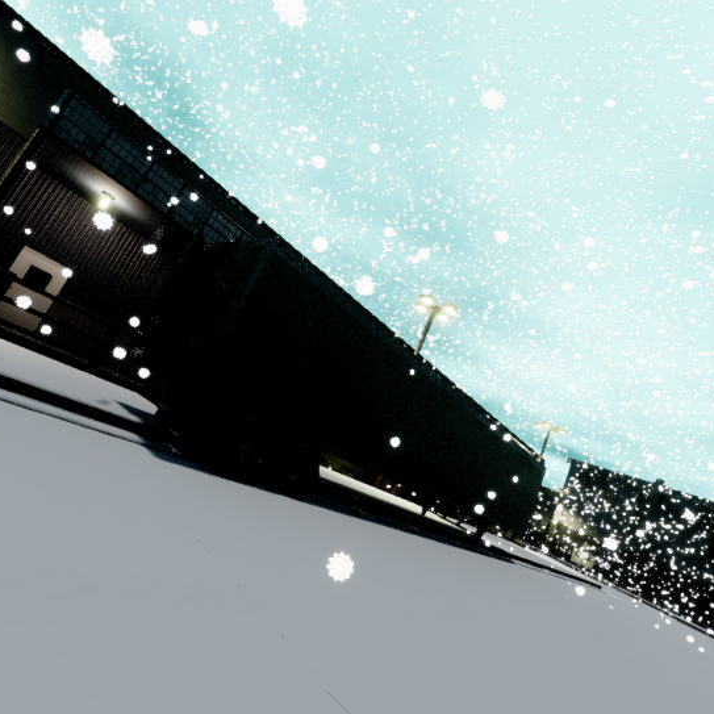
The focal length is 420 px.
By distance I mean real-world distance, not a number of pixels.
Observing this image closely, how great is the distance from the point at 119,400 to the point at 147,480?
4358 mm

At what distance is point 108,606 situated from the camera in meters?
2.14

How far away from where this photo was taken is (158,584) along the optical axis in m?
2.56

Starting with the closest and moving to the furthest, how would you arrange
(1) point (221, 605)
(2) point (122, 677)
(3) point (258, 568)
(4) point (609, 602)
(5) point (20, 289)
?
(2) point (122, 677), (1) point (221, 605), (3) point (258, 568), (5) point (20, 289), (4) point (609, 602)

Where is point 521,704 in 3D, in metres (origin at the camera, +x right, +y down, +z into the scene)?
(1.31, 2.78, 3.43)

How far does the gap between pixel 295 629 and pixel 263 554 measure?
1.29 m

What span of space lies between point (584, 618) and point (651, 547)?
6693 centimetres

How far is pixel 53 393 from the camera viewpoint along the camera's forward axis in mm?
5842

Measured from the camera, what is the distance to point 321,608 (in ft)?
11.2

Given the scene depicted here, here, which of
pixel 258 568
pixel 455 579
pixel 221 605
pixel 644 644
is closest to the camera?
pixel 221 605

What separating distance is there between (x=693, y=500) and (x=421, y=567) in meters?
72.6

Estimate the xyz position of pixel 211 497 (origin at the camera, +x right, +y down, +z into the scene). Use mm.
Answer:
(-1845, 1765, 5206)

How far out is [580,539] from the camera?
67729 mm

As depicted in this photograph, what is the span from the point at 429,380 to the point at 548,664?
6.40 m

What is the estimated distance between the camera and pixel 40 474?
342 cm

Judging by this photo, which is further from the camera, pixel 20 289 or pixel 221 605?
pixel 20 289

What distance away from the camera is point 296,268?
23.8ft

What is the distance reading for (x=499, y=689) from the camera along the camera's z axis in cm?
347

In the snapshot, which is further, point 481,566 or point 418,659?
point 481,566

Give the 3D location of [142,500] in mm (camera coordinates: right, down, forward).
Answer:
(-2059, 1370, 3939)

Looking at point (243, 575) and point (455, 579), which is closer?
point (243, 575)

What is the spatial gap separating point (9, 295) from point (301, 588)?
15263mm

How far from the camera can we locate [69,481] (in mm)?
3532
